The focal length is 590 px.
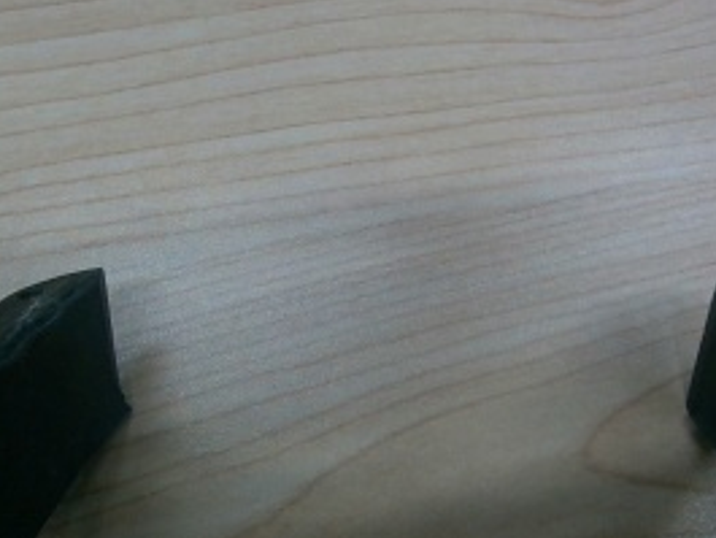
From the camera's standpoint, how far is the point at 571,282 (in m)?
0.10

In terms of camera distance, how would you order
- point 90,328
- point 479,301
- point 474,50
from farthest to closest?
point 474,50
point 479,301
point 90,328

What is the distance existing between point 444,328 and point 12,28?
0.11m

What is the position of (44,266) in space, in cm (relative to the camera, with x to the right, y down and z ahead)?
(-5.6, 0.0, 10.4)

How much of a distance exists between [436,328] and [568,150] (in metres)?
0.05

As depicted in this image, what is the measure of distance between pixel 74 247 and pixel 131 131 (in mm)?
27

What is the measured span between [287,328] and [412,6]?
8.0 cm

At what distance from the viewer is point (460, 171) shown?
0.11 meters

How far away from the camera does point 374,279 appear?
0.10 metres

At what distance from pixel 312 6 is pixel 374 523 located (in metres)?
0.11

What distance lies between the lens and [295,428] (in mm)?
93

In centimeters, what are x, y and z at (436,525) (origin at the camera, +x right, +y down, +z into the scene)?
(1.2, 3.9, 8.8)

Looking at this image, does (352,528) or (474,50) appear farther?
(474,50)

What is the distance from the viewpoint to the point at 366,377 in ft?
0.32

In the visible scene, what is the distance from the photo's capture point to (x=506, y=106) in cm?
12.1

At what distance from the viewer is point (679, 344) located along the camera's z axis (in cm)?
10.1

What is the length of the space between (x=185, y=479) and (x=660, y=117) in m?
0.11

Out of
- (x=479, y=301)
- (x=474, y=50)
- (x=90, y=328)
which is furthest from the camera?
(x=474, y=50)

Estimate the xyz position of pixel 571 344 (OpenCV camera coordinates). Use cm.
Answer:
(3.6, 1.3, 10.0)

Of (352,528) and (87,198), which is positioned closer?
(352,528)

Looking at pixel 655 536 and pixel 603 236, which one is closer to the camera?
pixel 655 536

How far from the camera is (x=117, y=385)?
0.286ft

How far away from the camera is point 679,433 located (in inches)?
3.71
